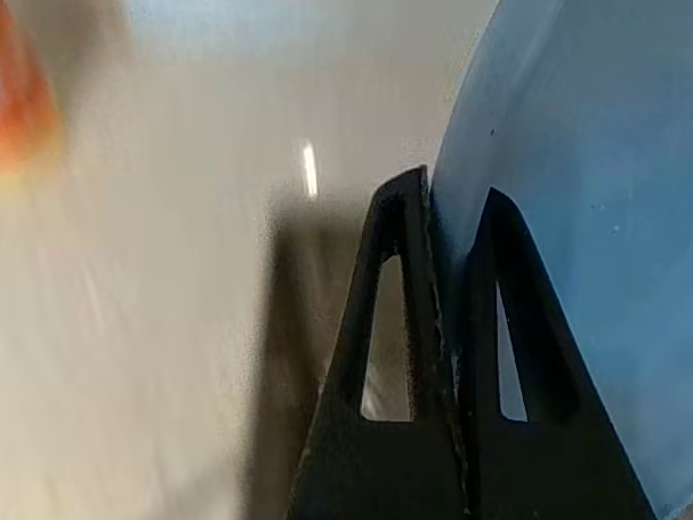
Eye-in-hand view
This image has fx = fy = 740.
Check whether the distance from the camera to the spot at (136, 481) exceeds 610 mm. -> no
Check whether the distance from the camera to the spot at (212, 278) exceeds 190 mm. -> yes
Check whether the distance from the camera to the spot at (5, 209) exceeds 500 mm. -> no
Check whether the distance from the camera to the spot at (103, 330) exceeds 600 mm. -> no
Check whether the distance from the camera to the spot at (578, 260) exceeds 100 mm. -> yes
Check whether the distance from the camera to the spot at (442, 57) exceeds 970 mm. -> no
